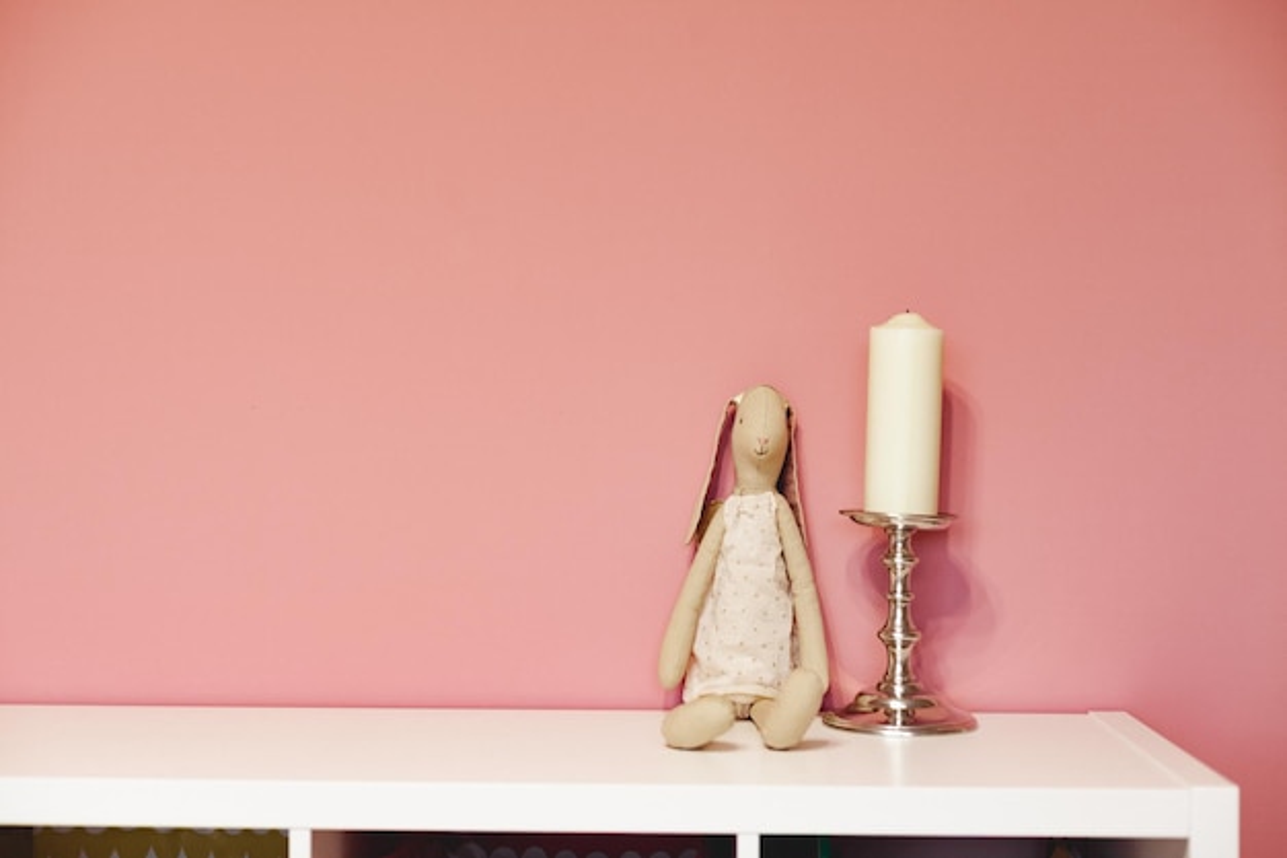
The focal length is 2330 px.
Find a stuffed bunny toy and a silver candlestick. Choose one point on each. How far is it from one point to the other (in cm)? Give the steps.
Stuffed bunny toy: pixel (749, 593), depth ≈ 196.5 cm
Silver candlestick: pixel (899, 642), depth ≈ 197.0 cm
Difference across the image ≈ 13.4 cm
Depth difference = 197.0 - 196.5 = 0.5 cm
Distance = √(difference across the image² + depth difference²) = √(13.4² + 0.5²) = 13.4 cm
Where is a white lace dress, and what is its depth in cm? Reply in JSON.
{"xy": [745, 608], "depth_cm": 196.3}
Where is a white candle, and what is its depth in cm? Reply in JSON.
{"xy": [903, 416], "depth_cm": 194.6}
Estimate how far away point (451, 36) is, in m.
2.061
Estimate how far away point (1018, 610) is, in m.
2.044
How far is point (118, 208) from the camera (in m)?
2.064
